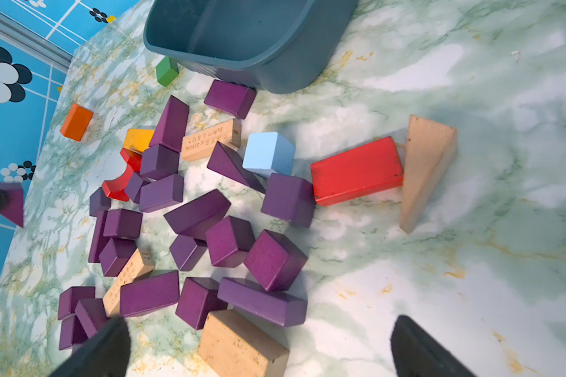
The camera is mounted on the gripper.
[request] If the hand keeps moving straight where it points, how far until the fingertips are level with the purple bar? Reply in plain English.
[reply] To be level with the purple bar, the gripper must still advance 6.9 centimeters.
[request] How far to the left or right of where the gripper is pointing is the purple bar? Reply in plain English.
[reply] I need to move sideways to line up with the purple bar, and the move is 0.6 centimeters right.
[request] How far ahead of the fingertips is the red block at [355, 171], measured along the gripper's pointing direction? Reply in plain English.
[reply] Ignoring sideways offset, the red block at [355, 171] is ahead of the fingertips along the approach axis by 11.2 centimeters.
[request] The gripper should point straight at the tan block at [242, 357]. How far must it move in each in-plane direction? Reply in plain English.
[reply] In the plane at right angles to the fingers, the tool must move to align with the tan block at [242, 357] by 0.8 centimeters left and 9.6 centimeters down.
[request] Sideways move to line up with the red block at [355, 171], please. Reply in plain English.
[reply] With respect to the gripper tips, the lateral displacement of the red block at [355, 171] is 7.0 centimeters right.
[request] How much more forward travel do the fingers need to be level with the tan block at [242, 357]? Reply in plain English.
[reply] Depth-wise, along the approach, the tan block at [242, 357] lies in front of the fingers by 5.1 centimeters.
